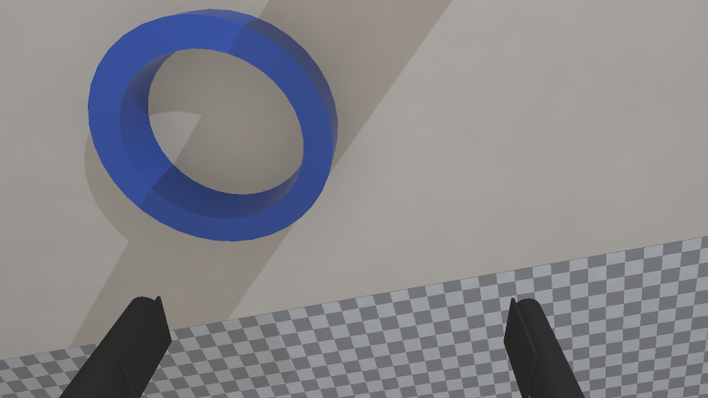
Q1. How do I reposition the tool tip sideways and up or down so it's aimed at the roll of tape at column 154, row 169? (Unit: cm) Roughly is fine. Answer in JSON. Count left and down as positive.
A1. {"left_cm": 9, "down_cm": 0}

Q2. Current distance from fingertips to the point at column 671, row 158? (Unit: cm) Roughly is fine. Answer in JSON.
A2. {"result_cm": 19}

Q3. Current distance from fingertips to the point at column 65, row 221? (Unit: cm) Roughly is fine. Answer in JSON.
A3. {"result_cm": 19}

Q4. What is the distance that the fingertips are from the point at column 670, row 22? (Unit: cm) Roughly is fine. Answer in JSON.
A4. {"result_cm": 19}

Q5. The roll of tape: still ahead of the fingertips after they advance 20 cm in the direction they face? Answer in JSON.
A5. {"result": false}

